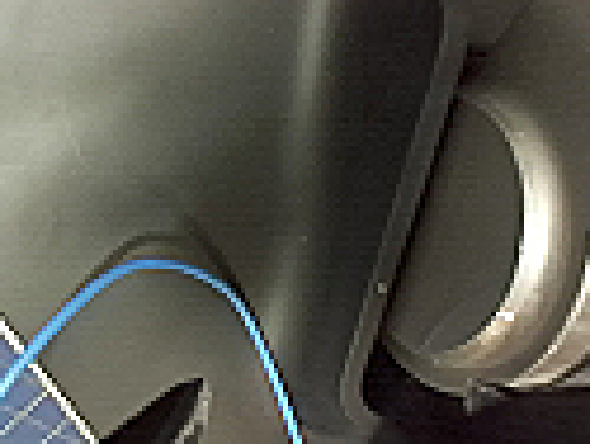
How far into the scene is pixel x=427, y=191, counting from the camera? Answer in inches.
6.5in
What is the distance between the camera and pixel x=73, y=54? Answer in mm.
144mm
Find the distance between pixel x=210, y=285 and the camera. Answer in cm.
18.2cm
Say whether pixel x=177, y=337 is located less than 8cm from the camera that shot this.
no
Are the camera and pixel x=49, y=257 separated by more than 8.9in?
no
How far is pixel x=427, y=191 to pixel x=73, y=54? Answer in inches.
5.4in
